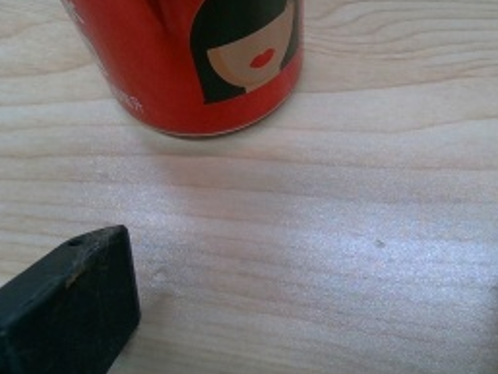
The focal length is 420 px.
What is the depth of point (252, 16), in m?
0.088
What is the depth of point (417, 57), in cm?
13.1
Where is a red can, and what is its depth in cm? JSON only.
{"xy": [196, 53], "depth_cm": 9.0}
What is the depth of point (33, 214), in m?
0.108
